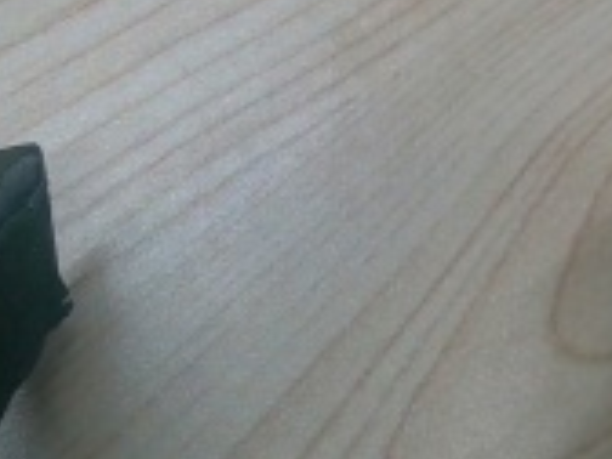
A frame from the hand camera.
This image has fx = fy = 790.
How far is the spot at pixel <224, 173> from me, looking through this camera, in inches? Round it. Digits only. 4
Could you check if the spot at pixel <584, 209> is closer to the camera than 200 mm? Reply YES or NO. YES
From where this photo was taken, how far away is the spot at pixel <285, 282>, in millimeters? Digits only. 103
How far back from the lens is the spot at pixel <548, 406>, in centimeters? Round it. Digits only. 10
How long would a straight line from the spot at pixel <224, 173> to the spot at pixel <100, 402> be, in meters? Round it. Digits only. 0.03
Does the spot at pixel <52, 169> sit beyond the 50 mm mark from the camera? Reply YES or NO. YES
